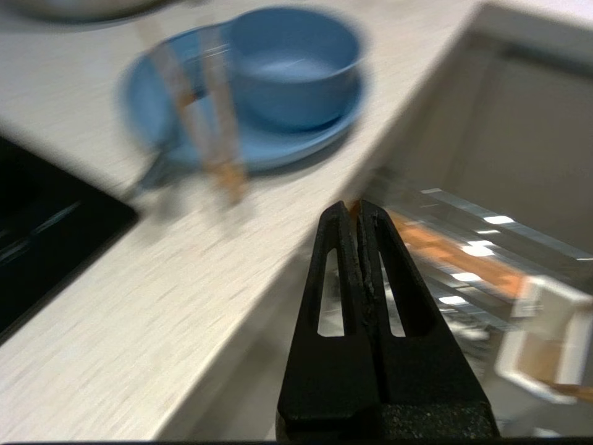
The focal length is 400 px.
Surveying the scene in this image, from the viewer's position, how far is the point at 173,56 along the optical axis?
320mm

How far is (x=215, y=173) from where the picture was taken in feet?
0.945

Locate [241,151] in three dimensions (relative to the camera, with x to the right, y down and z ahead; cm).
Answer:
(-4.0, -5.2, 29.6)

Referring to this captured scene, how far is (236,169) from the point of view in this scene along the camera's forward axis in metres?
0.285

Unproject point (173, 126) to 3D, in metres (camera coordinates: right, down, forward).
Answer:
(-0.093, -0.073, 0.310)

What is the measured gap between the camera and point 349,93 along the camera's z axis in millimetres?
294

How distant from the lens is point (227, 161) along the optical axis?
287 mm

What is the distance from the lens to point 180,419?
219mm

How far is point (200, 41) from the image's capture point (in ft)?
1.111

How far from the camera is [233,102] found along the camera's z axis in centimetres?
31.1

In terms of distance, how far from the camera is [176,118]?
12.48 inches
